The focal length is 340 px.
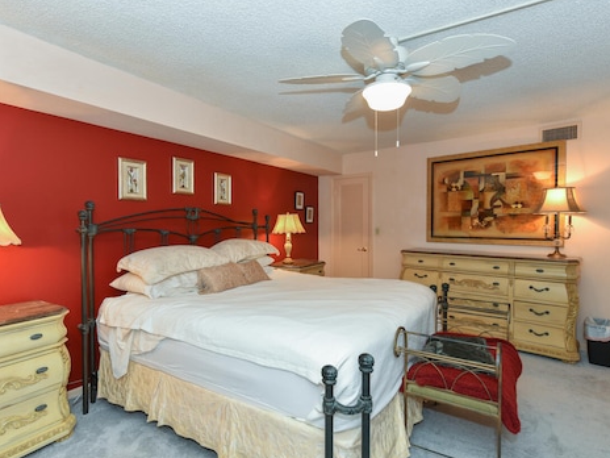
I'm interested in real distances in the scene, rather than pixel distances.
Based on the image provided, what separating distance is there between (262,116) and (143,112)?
1.31 metres

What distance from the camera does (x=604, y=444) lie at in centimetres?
231

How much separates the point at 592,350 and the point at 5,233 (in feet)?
17.2

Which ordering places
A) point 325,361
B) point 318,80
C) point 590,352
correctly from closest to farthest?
point 325,361
point 318,80
point 590,352

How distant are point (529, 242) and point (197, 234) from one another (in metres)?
3.97

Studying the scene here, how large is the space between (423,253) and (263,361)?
339 centimetres

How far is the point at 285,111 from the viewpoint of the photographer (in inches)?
142

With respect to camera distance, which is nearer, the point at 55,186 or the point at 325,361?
the point at 325,361

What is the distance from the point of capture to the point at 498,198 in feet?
14.8

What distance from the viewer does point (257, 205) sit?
4.71 metres

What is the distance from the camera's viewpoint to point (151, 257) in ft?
9.05

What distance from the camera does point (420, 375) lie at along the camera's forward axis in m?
2.06

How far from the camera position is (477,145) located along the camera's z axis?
15.4ft

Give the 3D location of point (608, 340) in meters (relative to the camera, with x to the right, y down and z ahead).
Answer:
(3.04, 1.13, 3.58)

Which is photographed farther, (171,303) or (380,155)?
(380,155)

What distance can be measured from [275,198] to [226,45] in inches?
113

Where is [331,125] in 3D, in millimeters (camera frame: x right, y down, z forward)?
(303, -1212, 4139)

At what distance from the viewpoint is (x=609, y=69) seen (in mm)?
2779

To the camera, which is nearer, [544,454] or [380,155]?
[544,454]

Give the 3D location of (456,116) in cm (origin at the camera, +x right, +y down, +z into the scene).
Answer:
(163, -121, 387)

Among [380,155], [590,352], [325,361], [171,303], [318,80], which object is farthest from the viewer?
[380,155]

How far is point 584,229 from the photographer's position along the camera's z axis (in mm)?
4056

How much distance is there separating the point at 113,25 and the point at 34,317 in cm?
185
